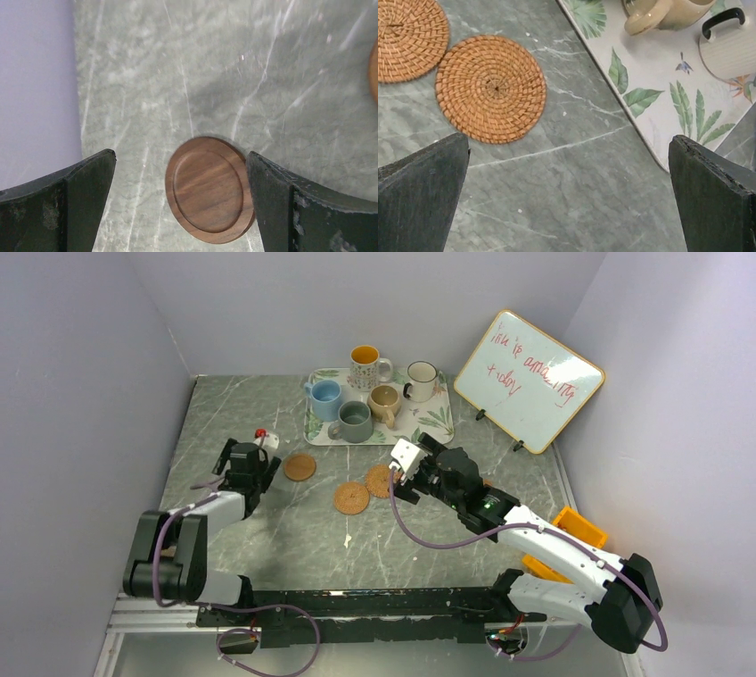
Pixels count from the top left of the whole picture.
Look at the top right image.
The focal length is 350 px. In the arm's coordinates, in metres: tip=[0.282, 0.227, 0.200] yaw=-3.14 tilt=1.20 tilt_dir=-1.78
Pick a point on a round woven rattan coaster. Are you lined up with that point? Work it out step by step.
Round woven rattan coaster: at (384, 28)
Spot straight below the gripper: (473, 170)
Error right in the image ≈ -0.088 m
Error up in the image ≈ 0.115 m
Image right, in the arm's axes = (cos(yaw), sin(yaw)) = (cos(-3.14), sin(-3.14)) = (-1.000, -0.002)
Image up, in the arm's axes = (-sin(yaw), cos(yaw)) = (0.002, -1.000)
Move = error right × image right + error up × image up = -0.088 × (-1.000, -0.002) + 0.115 × (0.002, -1.000) = (0.088, -0.115) m
Goal = tip + move = (0.282, 0.227) + (0.088, -0.115) = (0.370, 0.112) m
Length of the move = √(0.088² + (-0.115)²) = 0.145 m
Lined up (within 0.02 m)? 0.145 ≥ 0.02, so no
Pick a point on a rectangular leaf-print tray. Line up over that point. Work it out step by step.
Rectangular leaf-print tray: at (652, 81)
Spot straight below the gripper: (473, 170)
Error right in the image ≈ 0.209 m
Error up in the image ≈ 0.120 m
Image right, in the arm's axes = (cos(yaw), sin(yaw)) = (cos(-3.14), sin(-3.14)) = (-1.000, -0.002)
Image up, in the arm's axes = (-sin(yaw), cos(yaw)) = (0.002, -1.000)
Move = error right × image right + error up × image up = 0.209 × (-1.000, -0.002) + 0.120 × (0.002, -1.000) = (-0.209, -0.120) m
Goal = tip + move = (0.282, 0.227) + (-0.209, -0.120) = (0.073, 0.107) m
Length of the move = √((-0.209)² + (-0.120)²) = 0.241 m
Lined up already (within 0.02 m)? 0.241 ≥ 0.02, so no
